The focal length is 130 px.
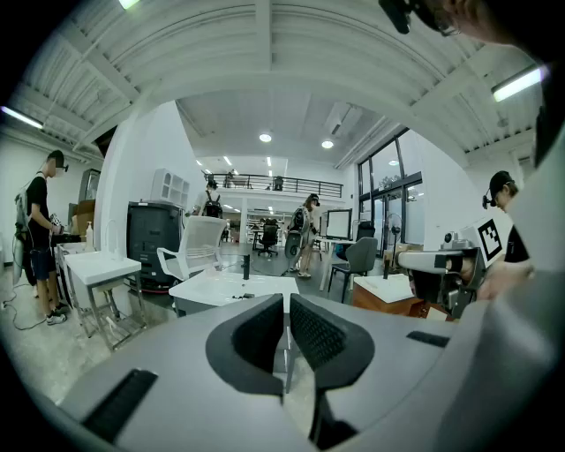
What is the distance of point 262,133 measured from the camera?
5.442 meters

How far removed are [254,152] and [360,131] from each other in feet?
16.883

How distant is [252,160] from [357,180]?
548.4cm

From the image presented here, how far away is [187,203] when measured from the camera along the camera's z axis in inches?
122.33

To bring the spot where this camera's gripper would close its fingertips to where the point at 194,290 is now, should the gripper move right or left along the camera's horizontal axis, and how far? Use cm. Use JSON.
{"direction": "left", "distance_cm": 52.1}

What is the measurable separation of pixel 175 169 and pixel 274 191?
15.166ft

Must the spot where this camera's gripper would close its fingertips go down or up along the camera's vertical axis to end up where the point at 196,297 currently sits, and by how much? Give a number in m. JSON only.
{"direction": "down", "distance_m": 0.299}

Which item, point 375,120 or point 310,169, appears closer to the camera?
point 375,120

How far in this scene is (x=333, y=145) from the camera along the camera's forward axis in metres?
5.643

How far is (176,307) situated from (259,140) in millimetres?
7123

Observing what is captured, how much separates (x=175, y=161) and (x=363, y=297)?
4125mm

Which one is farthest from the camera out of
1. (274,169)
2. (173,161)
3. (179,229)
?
(274,169)

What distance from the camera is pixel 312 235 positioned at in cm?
243.0

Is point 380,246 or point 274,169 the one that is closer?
point 380,246

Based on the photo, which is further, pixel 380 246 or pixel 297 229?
pixel 380 246

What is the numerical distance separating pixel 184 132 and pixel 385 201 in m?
6.770

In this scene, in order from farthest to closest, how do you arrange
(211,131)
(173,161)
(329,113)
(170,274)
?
1. (211,131)
2. (329,113)
3. (173,161)
4. (170,274)

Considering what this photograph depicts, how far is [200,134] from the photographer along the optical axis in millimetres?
5181

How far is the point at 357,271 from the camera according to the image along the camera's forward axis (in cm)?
138.3

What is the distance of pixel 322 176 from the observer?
6.788m

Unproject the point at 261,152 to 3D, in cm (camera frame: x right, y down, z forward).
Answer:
(-117.5, -400.3, 634.1)

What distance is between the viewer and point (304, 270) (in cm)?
239.9

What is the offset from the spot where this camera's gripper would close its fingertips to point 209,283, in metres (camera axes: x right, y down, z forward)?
(-0.492, 0.302, 0.656)

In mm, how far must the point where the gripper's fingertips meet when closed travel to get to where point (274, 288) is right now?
784

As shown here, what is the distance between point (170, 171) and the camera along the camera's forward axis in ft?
7.684

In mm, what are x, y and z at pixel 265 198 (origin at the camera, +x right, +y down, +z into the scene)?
(-950, -1542, 6513)

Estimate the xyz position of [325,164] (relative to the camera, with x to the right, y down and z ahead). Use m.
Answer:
(2.242, -3.542, 6.744)
